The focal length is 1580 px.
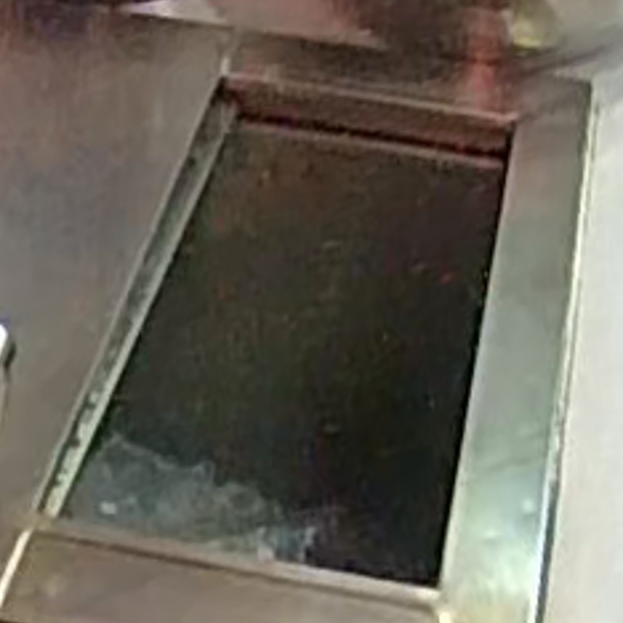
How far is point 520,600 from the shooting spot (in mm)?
637

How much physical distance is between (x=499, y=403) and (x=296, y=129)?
249 millimetres

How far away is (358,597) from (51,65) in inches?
15.67

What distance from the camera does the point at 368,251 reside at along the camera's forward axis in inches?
38.83

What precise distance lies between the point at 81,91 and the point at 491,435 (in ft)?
1.07

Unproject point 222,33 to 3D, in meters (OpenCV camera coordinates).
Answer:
(-0.052, -0.161, 0.914)

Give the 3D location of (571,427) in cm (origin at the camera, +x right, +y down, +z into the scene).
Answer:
(11.6, 5.2, 71.5)

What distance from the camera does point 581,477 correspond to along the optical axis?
69.5cm

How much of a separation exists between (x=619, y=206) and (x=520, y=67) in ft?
0.41

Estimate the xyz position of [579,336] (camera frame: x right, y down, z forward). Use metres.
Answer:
(0.126, 0.012, 0.753)

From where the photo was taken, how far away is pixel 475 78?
922mm

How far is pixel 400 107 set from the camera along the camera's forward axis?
35.78 inches

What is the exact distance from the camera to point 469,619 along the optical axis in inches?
24.80

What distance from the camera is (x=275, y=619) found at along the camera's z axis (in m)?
0.62

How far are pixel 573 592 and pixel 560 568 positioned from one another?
1.3 centimetres

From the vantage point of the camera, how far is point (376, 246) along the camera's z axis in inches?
38.76

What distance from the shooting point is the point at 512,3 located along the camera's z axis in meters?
0.91
